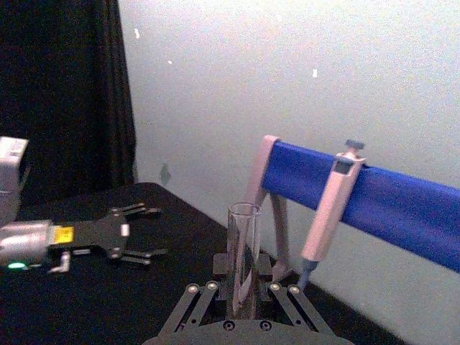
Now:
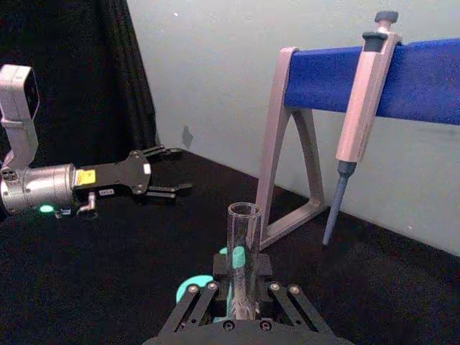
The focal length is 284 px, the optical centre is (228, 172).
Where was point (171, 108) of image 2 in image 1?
[153, 144]
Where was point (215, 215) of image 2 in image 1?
[185, 270]
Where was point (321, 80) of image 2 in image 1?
[297, 175]
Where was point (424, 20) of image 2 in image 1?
[387, 134]
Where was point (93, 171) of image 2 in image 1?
[70, 229]
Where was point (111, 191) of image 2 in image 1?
[86, 251]
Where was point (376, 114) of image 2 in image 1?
[341, 220]
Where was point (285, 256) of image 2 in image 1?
hidden
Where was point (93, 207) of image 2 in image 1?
[65, 269]
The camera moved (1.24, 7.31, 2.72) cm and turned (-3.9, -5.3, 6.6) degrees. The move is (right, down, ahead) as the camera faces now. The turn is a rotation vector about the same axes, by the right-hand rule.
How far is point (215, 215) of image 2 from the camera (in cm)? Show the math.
Same point in image 1: (185, 270)
Lens distortion: small
With the camera's turn undone = (185, 270) rotated by (3.9, 5.3, -6.6) degrees = (222, 251)
Disparity in y = 251 - 215 = 36 px
Pixels from centre = 251 - 172 = 79 px
Depth = (focal length * move down - pixels from centre * move ahead) / disparity = (284 * 7.31 - 79 * 2.72) / 36 = (2076.04 - 214.88) / 36 = 1861.16 / 36 = 51.7 cm
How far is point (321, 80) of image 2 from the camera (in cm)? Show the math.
Same point in image 1: (297, 175)
Lens distortion: small
With the camera's turn undone = (297, 175) rotated by (3.9, 5.3, -6.6) degrees = (324, 146)
Disparity in y = 146 - 80 = 66 px
Pixels from centre = 146 - 172 = -26 px
Depth = (focal length * move down - pixels from centre * move ahead) / disparity = (284 * 7.31 - (-26) * 2.72) / 66 = (2076.04 - (-70.72)) / 66 = 2146.76 / 66 = 32.5 cm
